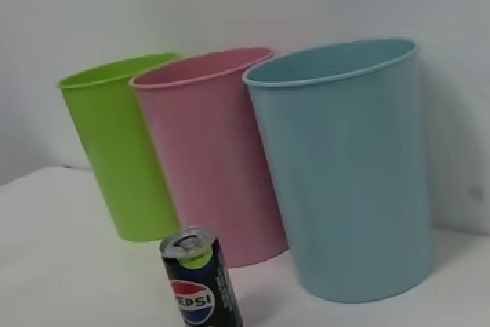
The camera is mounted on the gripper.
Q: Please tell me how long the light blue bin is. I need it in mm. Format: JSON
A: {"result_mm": 265}
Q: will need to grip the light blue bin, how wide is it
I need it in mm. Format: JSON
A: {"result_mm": 144}
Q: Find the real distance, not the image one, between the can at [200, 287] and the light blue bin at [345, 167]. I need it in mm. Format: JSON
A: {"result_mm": 164}
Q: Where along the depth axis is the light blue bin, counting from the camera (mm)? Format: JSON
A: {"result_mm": 465}
